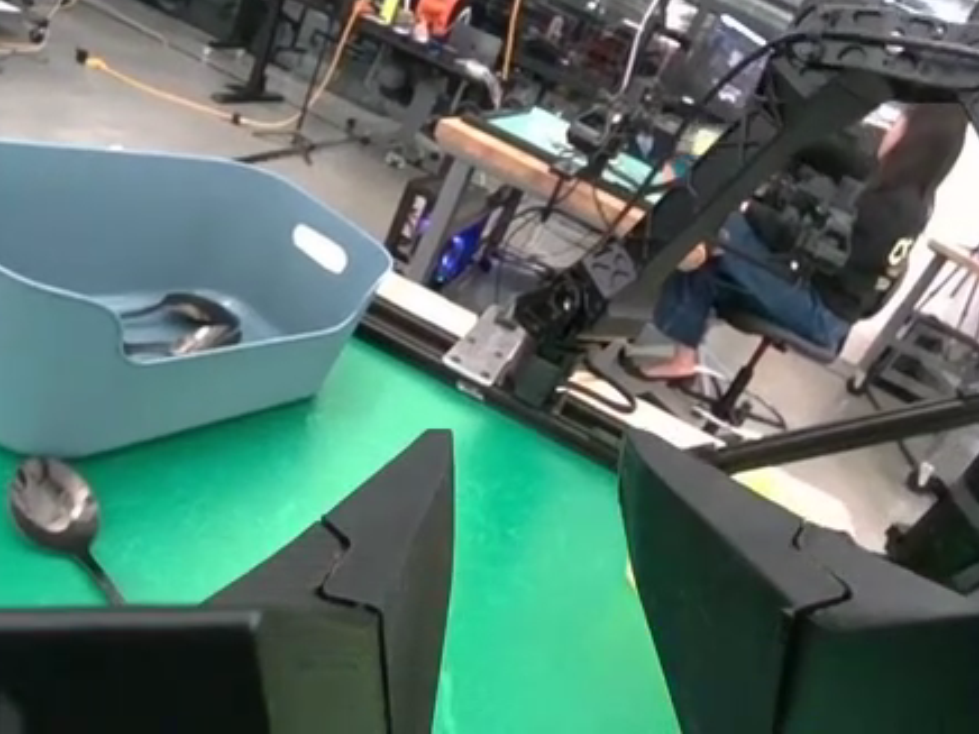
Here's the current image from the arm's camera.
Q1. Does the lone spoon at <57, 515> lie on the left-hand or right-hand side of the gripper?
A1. left

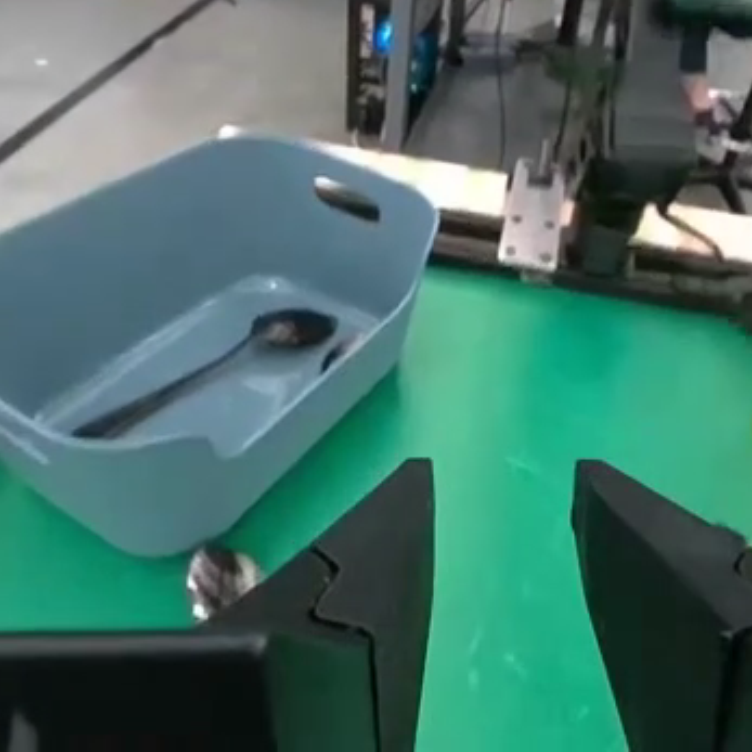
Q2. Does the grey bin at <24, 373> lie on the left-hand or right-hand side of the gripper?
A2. left

